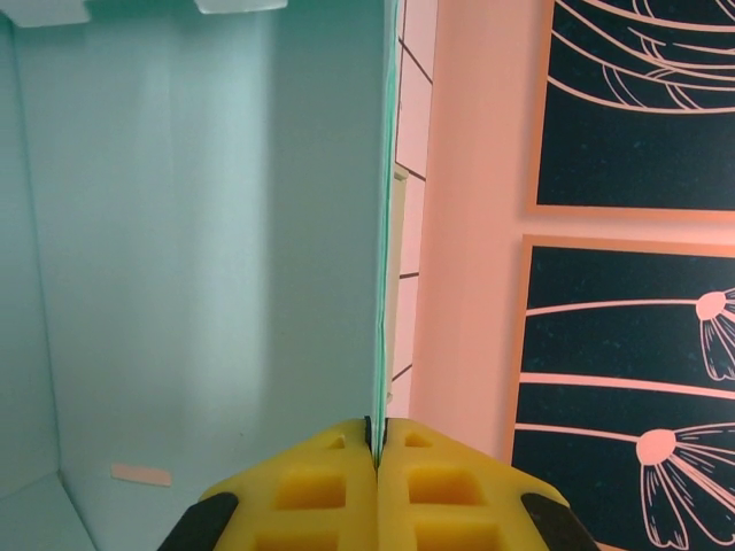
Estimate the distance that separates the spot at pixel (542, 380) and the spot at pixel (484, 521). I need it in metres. 0.468
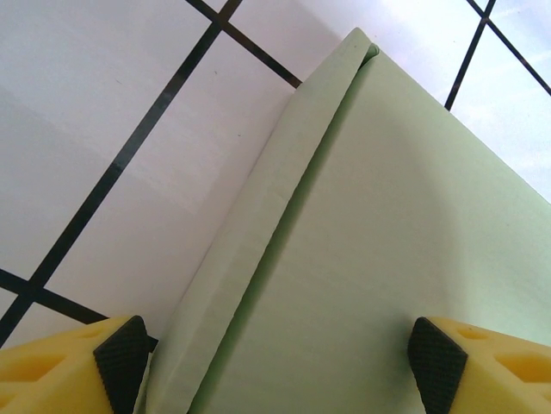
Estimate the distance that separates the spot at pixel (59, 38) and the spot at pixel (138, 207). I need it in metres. 0.052
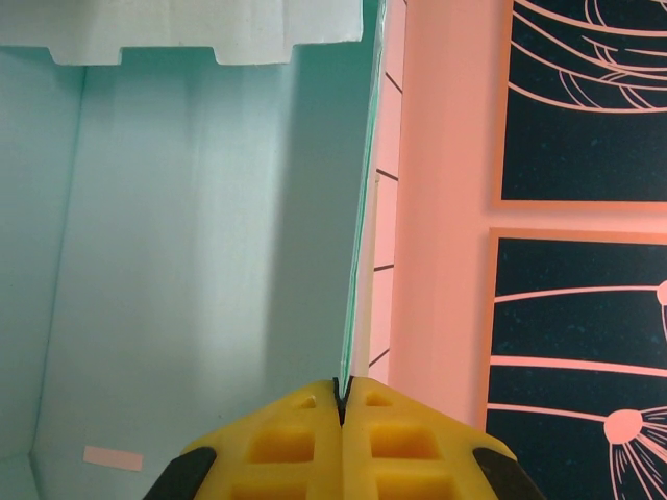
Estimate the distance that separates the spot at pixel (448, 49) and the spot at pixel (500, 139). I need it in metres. 0.126
